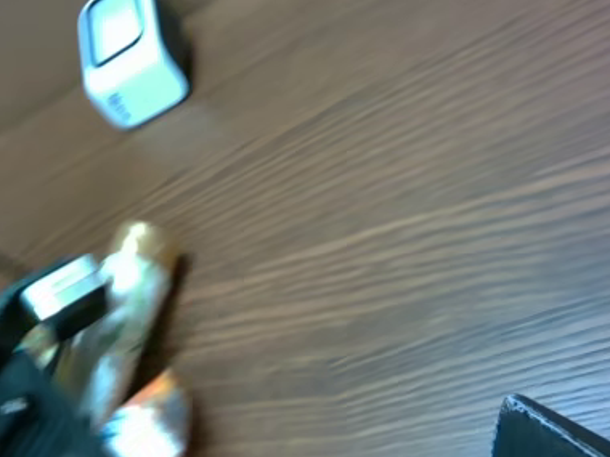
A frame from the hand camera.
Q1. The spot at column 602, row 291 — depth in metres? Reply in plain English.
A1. About 0.243 metres from the camera.

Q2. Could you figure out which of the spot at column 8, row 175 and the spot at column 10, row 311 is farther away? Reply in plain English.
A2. I think the spot at column 8, row 175.

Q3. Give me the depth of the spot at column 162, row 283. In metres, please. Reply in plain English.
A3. The depth is 0.351 metres.

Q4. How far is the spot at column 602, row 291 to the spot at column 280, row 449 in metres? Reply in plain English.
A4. Straight line: 0.168 metres.

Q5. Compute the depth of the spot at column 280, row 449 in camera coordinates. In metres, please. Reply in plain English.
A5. The camera is 0.269 metres from the spot at column 280, row 449.

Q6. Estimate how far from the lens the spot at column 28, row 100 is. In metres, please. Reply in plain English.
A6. About 0.686 metres from the camera.

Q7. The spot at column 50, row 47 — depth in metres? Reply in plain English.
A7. Close to 0.621 metres.

